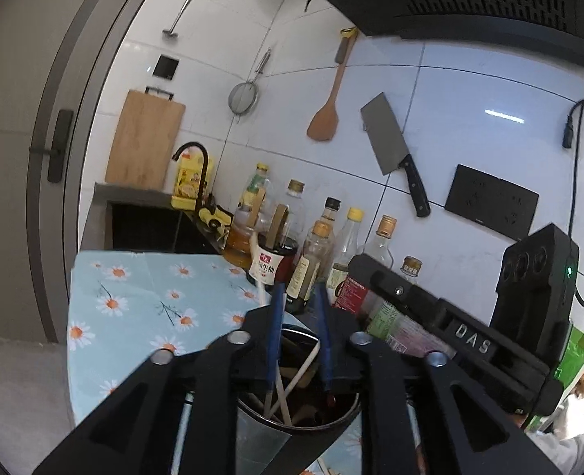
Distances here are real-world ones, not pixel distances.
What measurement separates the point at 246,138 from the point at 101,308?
2.601 feet

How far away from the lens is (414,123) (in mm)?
443

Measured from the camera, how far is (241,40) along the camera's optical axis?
2.780 feet

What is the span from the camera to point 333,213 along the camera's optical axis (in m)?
0.536

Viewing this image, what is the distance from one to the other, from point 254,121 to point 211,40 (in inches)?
17.32

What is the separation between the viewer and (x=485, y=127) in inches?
12.98

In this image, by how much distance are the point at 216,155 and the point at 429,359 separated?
112.7cm

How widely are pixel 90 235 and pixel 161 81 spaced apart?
2.131ft

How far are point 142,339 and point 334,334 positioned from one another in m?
0.339

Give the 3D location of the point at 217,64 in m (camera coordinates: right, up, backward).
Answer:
(-0.322, 0.722, -0.848)

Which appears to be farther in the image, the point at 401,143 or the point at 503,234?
the point at 401,143

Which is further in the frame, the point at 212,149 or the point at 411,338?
the point at 212,149

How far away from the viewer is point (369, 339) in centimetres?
7.9

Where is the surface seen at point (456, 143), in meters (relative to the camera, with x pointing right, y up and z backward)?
(0.311, 0.174, -0.379)

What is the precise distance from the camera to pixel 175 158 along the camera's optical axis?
74.9cm

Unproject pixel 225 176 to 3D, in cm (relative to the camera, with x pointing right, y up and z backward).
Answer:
(-28.2, 25.6, -101.6)

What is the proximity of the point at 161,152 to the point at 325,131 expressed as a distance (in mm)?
663

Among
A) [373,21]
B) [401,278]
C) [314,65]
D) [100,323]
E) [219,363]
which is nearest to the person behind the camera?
[219,363]

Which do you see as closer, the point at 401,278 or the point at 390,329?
the point at 401,278

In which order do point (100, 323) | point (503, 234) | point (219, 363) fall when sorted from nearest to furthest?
point (219, 363)
point (100, 323)
point (503, 234)

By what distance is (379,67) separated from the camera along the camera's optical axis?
0.497 meters

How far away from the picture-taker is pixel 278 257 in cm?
56.3

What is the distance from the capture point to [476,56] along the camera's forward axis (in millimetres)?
314
